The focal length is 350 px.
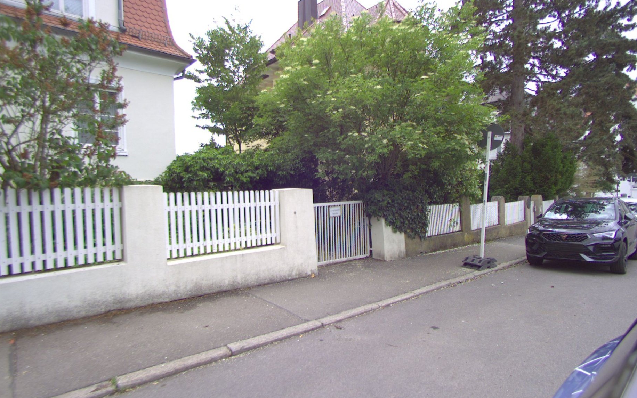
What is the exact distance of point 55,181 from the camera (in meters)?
4.24

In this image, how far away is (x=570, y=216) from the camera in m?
8.20

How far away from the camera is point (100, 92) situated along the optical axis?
402 centimetres

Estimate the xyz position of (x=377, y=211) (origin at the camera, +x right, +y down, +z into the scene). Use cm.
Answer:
(137, 28, 811)

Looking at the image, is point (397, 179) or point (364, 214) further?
point (397, 179)

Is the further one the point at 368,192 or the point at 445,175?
the point at 445,175

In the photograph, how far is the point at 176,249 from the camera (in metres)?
5.09

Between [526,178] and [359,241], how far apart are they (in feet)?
40.5

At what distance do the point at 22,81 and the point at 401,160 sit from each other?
6959 millimetres

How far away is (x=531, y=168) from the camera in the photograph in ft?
55.3

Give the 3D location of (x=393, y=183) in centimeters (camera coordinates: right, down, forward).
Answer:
(178, -35, 828)

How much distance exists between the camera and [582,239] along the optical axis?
25.0 ft

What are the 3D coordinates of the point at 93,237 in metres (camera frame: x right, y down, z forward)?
(-2.89, 0.48, 4.35)

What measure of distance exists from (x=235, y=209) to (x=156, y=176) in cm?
590

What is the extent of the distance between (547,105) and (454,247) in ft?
32.4

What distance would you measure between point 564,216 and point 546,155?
9.83m

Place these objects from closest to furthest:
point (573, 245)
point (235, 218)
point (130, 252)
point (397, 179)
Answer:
point (130, 252), point (235, 218), point (573, 245), point (397, 179)

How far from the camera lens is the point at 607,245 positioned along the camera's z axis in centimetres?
729

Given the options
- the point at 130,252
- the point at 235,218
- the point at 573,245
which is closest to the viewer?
the point at 130,252

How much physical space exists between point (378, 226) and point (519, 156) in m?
12.8

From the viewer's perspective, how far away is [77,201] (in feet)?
13.5

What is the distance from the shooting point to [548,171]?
16.5m

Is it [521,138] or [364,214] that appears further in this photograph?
[521,138]
